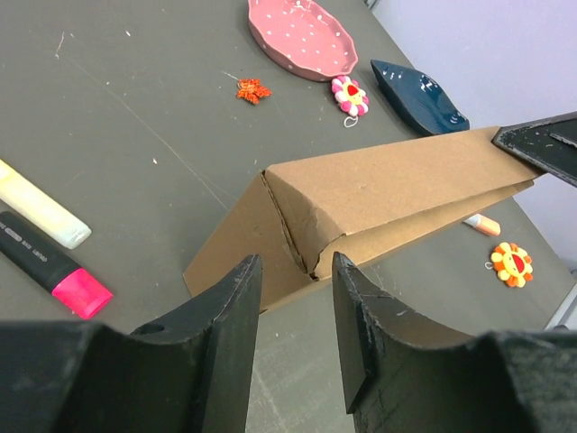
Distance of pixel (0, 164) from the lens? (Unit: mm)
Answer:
277 mm.
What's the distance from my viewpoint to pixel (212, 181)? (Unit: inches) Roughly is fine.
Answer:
15 in.
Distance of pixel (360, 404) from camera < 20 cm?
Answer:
Yes.
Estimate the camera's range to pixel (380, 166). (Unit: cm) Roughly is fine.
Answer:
21 cm.
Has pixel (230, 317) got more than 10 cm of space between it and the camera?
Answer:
No.
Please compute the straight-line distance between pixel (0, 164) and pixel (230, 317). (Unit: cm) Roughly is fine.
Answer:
30 cm.
